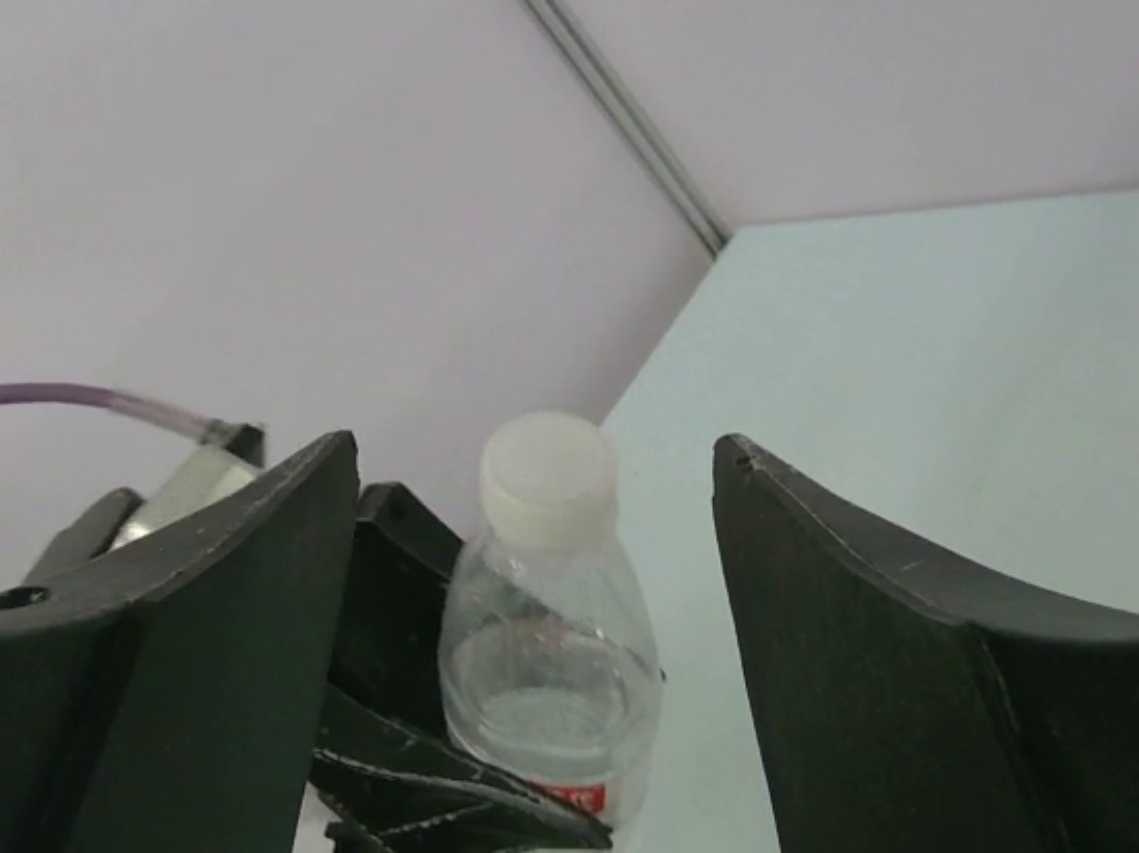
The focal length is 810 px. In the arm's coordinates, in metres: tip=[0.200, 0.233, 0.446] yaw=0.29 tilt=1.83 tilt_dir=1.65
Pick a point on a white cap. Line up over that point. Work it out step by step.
White cap: at (551, 464)
Going straight down, the gripper lands: below the picture
Gap right in the picture ≈ -0.015 m
Gap up in the picture ≈ 0.031 m
Picture right, in the arm's axes = (cos(yaw), sin(yaw)) = (cos(0.29), sin(0.29)) = (0.958, 0.286)
Picture up, in the arm's axes = (-sin(yaw), cos(yaw)) = (-0.286, 0.958)
Move = gap right × picture right + gap up × picture up = -0.015 × (0.958, 0.286) + 0.031 × (-0.286, 0.958) = (-0.023, 0.025) m
Target = tip + move = (0.200, 0.233) + (-0.023, 0.025) = (0.177, 0.258) m
Length of the move = √((-0.023)² + 0.025²) = 0.034 m
Lined up to begin with (within 0.02 m)? 0.034 ≥ 0.02, so no
